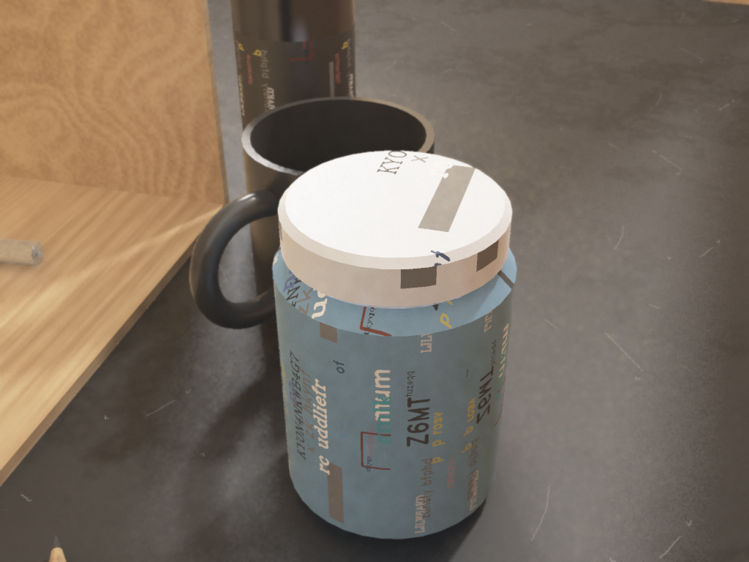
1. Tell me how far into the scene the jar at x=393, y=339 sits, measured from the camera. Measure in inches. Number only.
8.6
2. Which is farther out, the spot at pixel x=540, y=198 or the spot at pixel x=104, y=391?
spot at pixel x=540, y=198
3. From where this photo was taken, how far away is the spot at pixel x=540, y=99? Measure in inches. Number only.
21.7
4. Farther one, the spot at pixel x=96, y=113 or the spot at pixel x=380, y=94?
spot at pixel x=380, y=94
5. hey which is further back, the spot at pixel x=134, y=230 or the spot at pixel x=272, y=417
spot at pixel x=134, y=230
